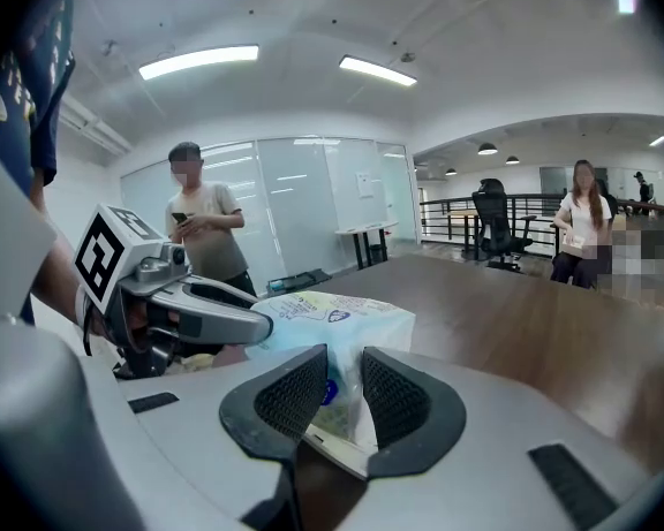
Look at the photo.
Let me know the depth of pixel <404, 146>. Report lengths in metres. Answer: 3.23 m
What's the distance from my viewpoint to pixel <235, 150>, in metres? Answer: 2.07 m
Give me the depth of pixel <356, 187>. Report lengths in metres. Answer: 2.97 m
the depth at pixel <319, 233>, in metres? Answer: 2.86 m
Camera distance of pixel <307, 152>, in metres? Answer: 2.48 m
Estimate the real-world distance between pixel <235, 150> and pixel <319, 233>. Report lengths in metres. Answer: 1.81 m
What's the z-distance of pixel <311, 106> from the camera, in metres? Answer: 2.31 m
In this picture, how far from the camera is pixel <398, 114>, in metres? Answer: 2.97 m
